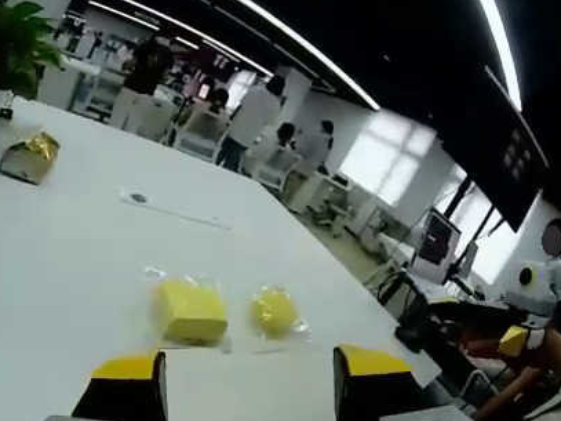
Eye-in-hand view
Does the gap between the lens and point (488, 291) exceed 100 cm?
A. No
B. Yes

B

